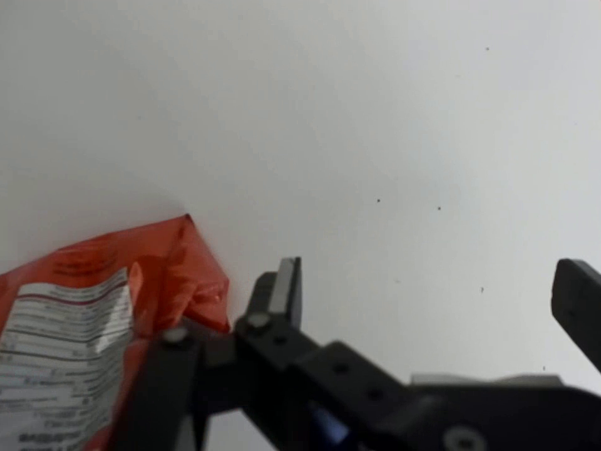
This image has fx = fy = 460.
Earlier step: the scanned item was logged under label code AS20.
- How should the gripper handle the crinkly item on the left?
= Pinch it gently to avoid tearing
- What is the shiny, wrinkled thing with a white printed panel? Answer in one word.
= Packet
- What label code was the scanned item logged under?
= AS20
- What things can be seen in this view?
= A red packet, black gripper parts, a white surface
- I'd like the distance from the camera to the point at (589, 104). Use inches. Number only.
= 9.1
